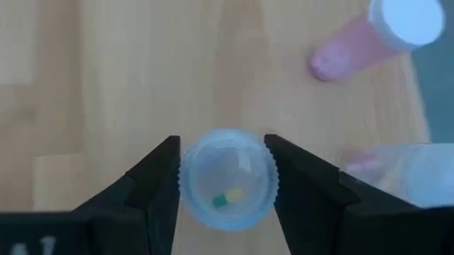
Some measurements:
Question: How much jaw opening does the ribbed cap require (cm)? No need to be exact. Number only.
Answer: 3

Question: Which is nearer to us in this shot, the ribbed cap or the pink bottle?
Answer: ribbed cap

